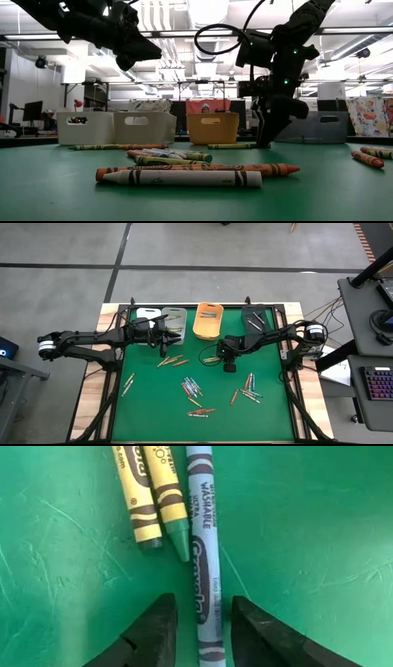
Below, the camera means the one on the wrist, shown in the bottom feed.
Q: on the wrist cam picture how far up or down is the blue-green crayon at pixel column 202, row 563 from where the fingers aim
A: Up: 20 mm.
Q: For alignment with the blue-green crayon at pixel column 202, row 563, what lateral step should the arm take?
A: Left: 3 mm.
Q: i need the depth for the blue-green crayon at pixel column 202, row 563
A: 101 mm.
